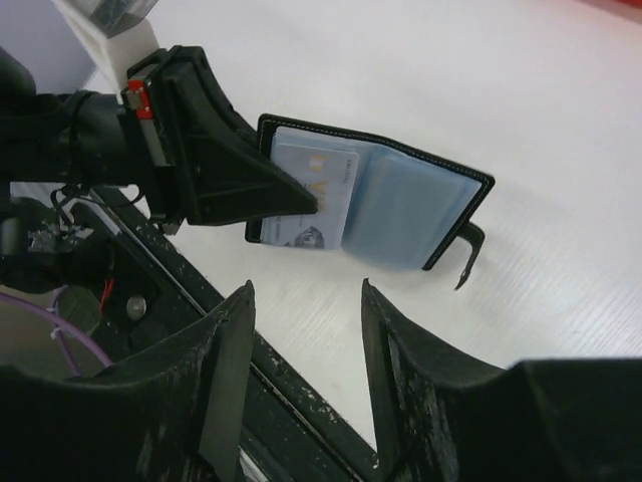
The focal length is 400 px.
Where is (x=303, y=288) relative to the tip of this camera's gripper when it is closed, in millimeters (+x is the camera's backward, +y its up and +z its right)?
(-250, -26, -14)

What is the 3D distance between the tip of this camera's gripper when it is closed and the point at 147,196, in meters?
0.139

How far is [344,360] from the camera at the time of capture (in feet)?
1.220

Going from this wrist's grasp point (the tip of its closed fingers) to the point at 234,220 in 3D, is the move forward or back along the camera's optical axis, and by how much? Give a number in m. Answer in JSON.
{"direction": "forward", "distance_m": 0.116}

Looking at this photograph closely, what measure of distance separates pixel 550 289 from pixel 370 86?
258mm

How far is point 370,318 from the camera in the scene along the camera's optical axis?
117 mm

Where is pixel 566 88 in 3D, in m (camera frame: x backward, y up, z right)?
(-0.341, 0.135, 0.212)

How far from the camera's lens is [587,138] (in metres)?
0.328

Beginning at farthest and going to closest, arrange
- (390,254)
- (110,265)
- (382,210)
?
(110,265) → (390,254) → (382,210)

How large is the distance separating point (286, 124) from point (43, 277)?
12.95 inches

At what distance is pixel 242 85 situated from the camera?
0.470 m

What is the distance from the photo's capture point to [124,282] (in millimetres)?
477

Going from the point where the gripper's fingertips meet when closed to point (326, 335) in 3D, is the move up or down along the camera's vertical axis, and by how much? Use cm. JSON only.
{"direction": "down", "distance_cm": 7.0}

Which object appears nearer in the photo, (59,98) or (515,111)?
(59,98)

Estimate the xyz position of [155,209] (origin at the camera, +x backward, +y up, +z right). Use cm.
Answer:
(-23.9, 2.1, -10.2)

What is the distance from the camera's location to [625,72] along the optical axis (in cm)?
32.6

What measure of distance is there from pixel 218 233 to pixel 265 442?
0.738 ft

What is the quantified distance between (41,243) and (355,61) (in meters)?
0.374

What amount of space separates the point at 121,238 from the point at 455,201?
0.419 meters

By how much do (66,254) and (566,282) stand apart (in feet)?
1.611

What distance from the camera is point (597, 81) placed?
1.092 feet

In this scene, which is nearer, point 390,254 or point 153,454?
point 153,454

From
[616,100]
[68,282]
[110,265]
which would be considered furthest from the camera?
[110,265]

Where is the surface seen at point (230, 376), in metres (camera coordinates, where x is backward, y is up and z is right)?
(-0.106, -0.036, -0.025)

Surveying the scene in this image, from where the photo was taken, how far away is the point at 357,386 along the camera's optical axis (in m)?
0.364

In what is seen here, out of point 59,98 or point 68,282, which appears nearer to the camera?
point 59,98

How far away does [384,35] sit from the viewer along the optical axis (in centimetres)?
41.2
